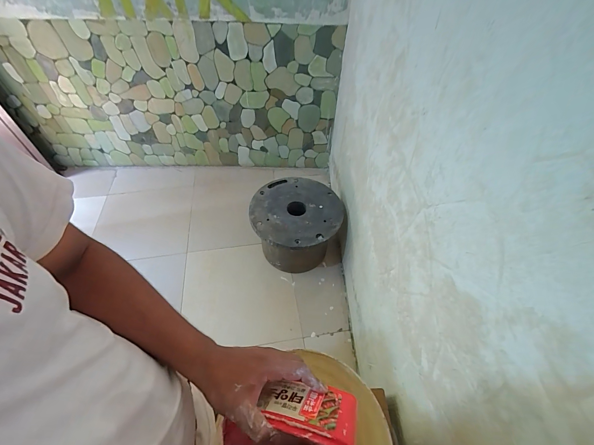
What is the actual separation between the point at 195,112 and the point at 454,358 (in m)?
1.889

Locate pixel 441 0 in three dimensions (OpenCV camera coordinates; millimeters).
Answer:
(308, -474, 576)

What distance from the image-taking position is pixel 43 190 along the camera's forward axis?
0.882 ft

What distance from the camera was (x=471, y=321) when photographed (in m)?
0.481

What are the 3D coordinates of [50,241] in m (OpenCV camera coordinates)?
(-0.240, 0.018, 0.262)

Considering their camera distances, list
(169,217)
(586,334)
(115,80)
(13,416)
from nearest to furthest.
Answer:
(13,416), (586,334), (115,80), (169,217)

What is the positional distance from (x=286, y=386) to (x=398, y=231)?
0.565 metres

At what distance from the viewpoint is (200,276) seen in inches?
63.07

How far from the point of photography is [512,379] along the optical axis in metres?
0.390

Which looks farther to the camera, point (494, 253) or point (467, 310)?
point (467, 310)

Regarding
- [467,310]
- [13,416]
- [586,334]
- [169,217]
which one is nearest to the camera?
[13,416]

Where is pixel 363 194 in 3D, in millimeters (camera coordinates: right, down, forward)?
(288, -120, 1164)

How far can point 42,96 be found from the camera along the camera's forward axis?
163.7 cm

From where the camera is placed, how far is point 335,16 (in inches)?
58.99

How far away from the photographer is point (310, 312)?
1446 millimetres

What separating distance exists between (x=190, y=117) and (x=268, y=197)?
0.854 m

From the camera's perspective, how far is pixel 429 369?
0.623 meters

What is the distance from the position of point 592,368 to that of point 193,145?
85.04 inches

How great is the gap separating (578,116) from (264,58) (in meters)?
1.575

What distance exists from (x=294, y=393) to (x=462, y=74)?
60.6 cm

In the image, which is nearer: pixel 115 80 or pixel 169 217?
pixel 115 80

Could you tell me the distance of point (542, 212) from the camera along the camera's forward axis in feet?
1.131

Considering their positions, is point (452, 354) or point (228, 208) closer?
point (452, 354)
